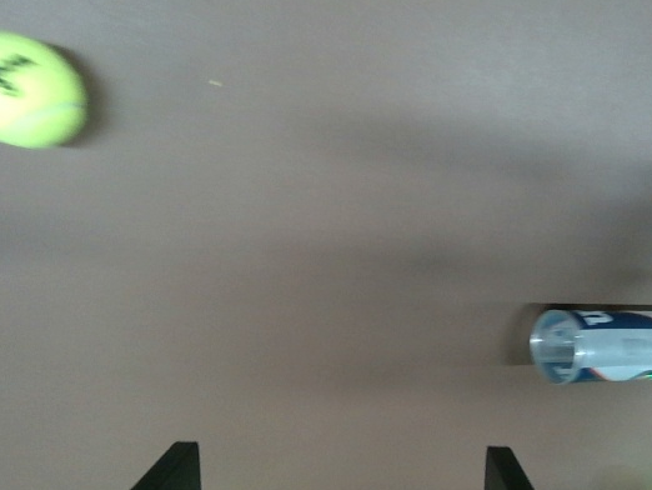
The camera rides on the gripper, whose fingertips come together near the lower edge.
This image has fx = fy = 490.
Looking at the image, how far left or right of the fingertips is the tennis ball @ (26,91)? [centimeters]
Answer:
left 20.1
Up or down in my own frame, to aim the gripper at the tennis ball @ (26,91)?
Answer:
up
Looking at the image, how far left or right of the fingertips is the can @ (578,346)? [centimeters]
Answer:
right 20.9
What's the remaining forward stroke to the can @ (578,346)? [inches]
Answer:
12.0
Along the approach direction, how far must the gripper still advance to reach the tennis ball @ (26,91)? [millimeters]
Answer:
143
